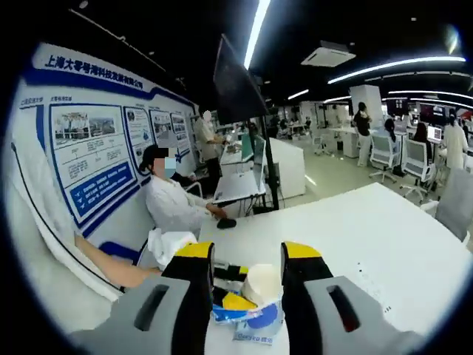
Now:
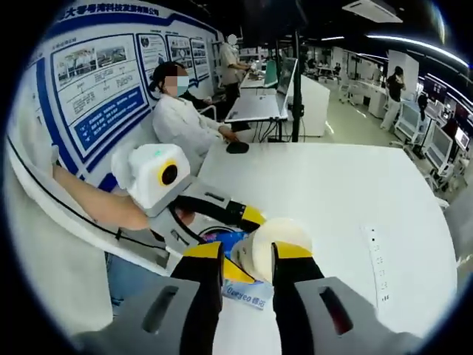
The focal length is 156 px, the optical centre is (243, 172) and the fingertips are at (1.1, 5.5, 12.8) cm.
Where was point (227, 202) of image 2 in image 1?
[227, 266]
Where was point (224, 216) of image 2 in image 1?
[226, 275]
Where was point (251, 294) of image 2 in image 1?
[260, 335]
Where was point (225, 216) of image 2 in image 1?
[226, 275]
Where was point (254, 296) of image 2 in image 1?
[262, 336]
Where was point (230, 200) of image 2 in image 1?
[229, 265]
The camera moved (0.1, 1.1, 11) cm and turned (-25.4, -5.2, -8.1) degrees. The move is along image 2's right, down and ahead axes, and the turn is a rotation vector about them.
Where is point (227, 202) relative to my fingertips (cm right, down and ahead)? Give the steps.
Same point in image 1: (227, 266)
Lens distortion: too large to triangulate
Depth by eye ≈ 18.9 cm
Right of the camera = (x - centre x) * depth / focal length = (227 - 243) * 18.9 / 156 = -1.9 cm
Down from the camera = (y - centre y) * depth / focal length = (202 - 172) * 18.9 / 156 = 3.6 cm
From the fingertips = (right, down, depth) - fingertips = (-1.9, 3.6, 18.9) - (1.1, 5.5, 12.8) = (-3.0, -1.9, 6.1) cm
Would closing now pinch that exact spot? no
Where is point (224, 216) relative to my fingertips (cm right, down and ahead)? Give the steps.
Same point in image 1: (226, 275)
Lens distortion: too large to triangulate
Depth by eye ≈ 18.5 cm
Right of the camera ≈ -2.4 cm
Down from the camera ≈ 5.4 cm
From the fingertips = (right, down, depth) - fingertips = (-2.4, 5.4, 18.5) - (1.1, 5.5, 12.8) = (-3.5, -0.1, 5.7) cm
Would closing now pinch that exact spot? no
